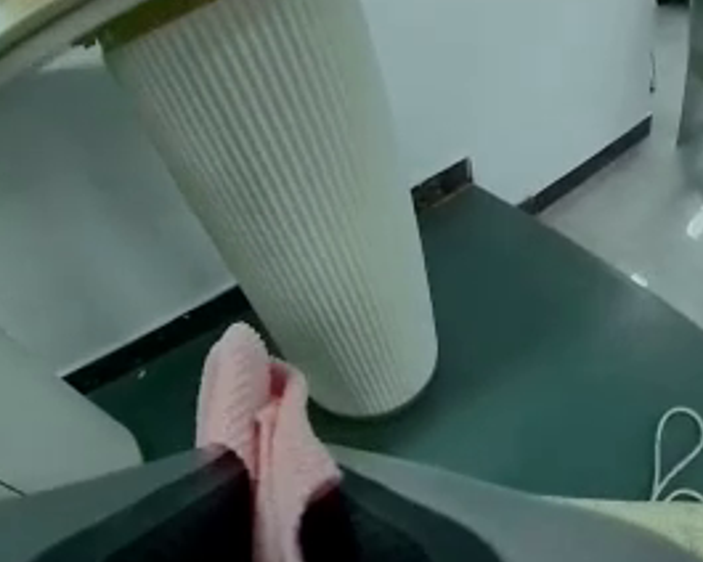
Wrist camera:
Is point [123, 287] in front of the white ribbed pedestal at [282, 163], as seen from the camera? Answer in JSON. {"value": false}
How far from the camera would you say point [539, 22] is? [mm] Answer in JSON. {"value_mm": 970}
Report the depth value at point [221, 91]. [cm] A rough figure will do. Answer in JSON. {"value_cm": 30}
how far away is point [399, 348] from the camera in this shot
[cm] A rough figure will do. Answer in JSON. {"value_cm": 63}
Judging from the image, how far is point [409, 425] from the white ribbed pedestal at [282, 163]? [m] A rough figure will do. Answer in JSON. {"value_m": 0.55}
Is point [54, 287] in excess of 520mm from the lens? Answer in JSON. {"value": true}
